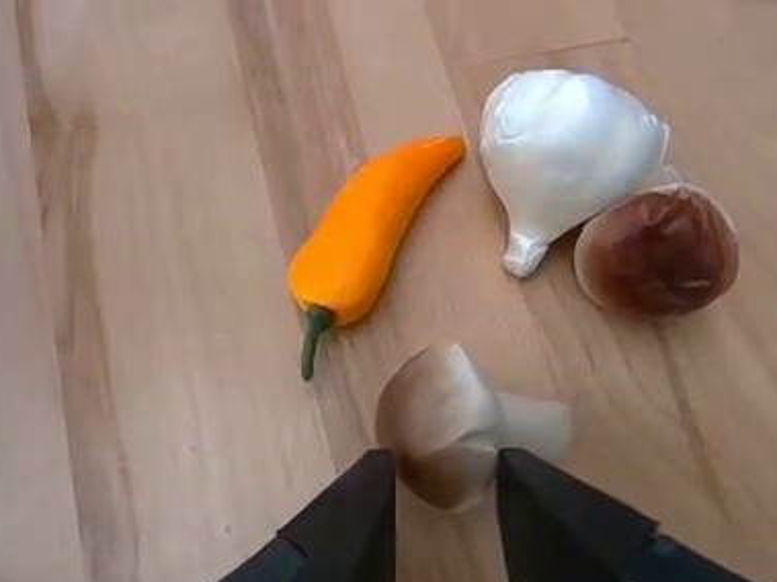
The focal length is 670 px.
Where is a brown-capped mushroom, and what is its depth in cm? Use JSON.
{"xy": [657, 248], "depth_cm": 11.9}
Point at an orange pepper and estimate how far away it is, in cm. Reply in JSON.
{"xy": [363, 216], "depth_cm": 12.8}
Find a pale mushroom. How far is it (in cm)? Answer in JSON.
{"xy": [445, 423], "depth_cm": 11.0}
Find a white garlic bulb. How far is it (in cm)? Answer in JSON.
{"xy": [564, 140], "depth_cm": 11.6}
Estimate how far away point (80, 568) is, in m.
0.116
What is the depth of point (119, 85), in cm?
14.8
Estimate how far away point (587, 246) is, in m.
0.125
